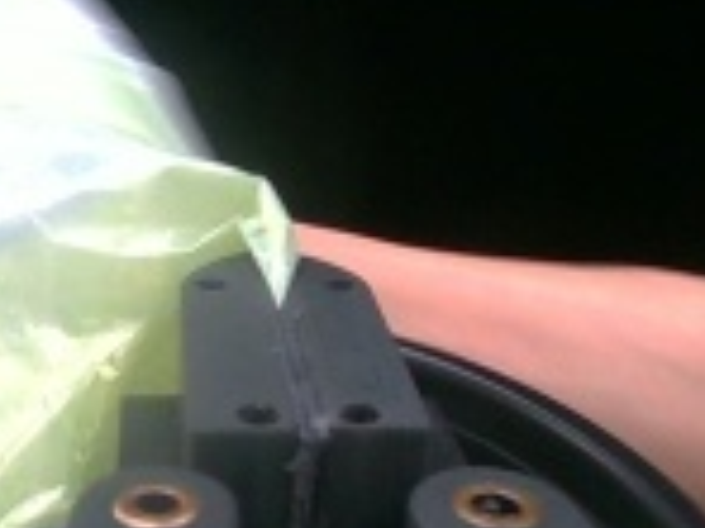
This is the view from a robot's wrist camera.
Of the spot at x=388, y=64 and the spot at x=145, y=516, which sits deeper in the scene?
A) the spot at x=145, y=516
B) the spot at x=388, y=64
B

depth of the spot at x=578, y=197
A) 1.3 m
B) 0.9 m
A

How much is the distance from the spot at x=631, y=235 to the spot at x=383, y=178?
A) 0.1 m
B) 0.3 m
B

